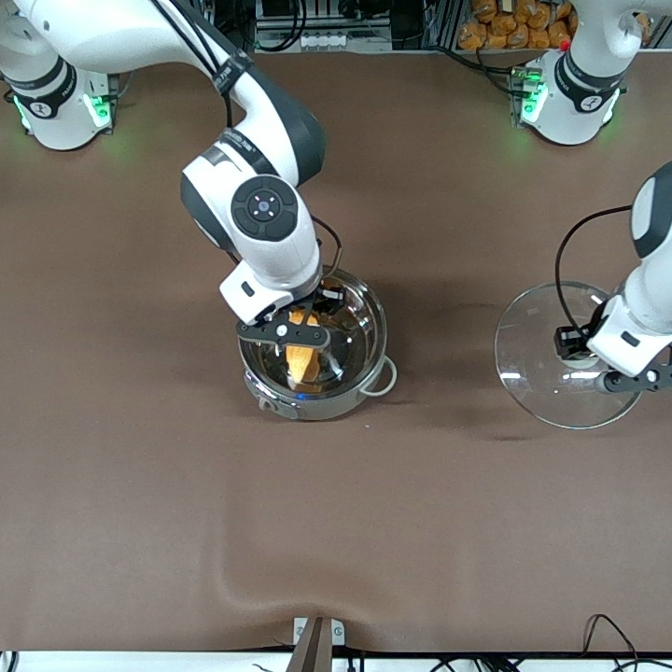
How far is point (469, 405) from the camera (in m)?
1.07
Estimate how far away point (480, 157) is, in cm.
125.4
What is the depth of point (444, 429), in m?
1.06
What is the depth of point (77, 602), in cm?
97.8
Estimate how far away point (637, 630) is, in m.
0.95
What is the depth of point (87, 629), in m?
0.96
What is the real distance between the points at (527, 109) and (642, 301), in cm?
74.4
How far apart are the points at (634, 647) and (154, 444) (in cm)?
82.8
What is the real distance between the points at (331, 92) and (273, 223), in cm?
80.9
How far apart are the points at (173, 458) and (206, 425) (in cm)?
8.0
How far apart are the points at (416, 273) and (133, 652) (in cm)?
80.2
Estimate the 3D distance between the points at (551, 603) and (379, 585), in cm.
26.9
